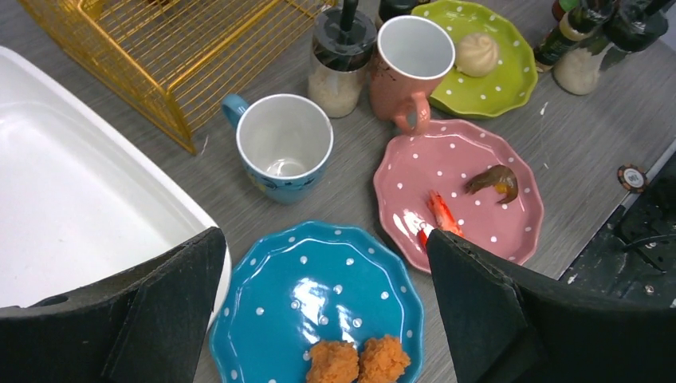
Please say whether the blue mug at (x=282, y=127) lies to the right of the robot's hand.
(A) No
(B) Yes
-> (A) No
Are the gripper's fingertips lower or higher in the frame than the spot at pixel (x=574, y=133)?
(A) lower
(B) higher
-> (A) lower
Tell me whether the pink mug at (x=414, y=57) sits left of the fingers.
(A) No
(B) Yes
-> (A) No
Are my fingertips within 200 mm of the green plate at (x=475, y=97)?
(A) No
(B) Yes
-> (A) No
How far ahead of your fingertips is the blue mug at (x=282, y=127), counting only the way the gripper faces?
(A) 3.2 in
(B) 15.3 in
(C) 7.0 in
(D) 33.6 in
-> (C) 7.0 in
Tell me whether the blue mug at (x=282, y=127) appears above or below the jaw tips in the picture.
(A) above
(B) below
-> (A) above
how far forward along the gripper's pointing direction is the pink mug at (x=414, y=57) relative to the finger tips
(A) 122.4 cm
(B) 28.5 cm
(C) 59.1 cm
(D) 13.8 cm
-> (B) 28.5 cm
